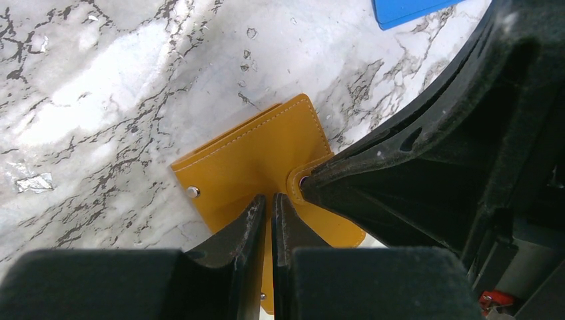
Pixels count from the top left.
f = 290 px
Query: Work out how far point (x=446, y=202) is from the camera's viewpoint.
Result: Somewhere near 10.3 cm.
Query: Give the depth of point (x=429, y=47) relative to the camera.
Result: That's 22.9 cm.
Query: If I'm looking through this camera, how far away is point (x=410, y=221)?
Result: Approximately 11.0 cm.
